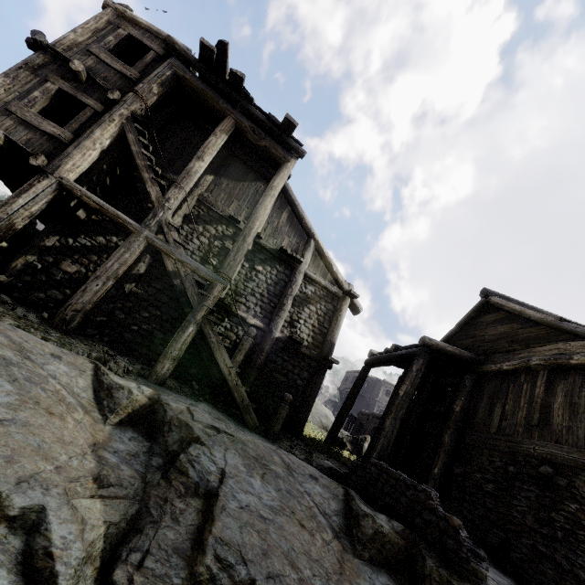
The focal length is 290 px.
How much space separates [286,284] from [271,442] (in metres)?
5.71

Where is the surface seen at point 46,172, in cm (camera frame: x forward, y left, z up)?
(695, 585, 285)

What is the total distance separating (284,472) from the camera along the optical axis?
5.68 m

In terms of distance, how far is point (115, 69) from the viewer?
327 inches

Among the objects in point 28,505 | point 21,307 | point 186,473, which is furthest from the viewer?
point 21,307

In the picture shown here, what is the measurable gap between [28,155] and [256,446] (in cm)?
875

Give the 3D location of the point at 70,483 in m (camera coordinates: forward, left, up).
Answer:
(3.67, 2.78, -2.40)

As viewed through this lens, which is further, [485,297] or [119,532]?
[485,297]

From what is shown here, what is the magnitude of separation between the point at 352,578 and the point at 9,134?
11.3 meters

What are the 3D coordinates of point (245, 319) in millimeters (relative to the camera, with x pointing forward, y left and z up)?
(10484, 1687, -967)

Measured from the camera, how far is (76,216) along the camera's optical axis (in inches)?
345

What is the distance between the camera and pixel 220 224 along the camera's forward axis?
429 inches

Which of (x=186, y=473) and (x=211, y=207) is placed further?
(x=211, y=207)

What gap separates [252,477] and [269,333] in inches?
228

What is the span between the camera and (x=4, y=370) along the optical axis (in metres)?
3.91

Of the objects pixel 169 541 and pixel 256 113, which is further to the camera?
pixel 256 113

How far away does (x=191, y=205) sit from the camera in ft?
34.4

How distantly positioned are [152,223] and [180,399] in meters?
4.56

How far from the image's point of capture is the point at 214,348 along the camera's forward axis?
7.84m

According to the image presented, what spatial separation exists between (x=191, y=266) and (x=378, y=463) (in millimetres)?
6746

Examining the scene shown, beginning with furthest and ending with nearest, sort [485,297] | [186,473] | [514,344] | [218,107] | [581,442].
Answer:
[485,297]
[514,344]
[218,107]
[581,442]
[186,473]

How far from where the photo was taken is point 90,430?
4570 mm

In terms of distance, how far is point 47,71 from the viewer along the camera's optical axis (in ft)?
24.9
